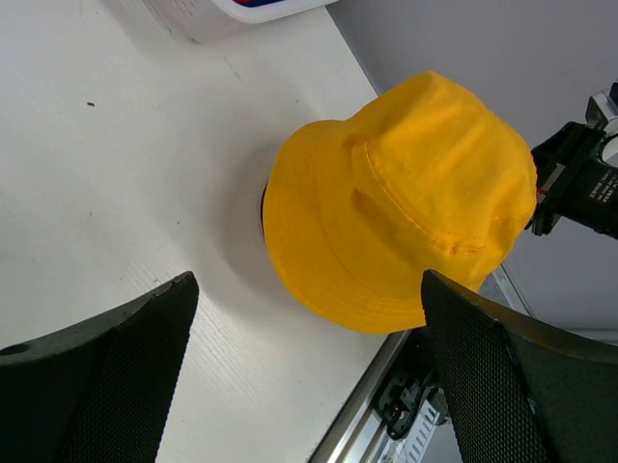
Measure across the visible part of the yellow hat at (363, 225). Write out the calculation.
Real size ≈ 20.2 cm
Endpoints: (273, 266), (529, 151)
Size in the image = √((529 − 273)² + (266 − 151)²) = 281 px
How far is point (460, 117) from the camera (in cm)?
24.5
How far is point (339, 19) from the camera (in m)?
0.613
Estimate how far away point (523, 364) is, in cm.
7.9
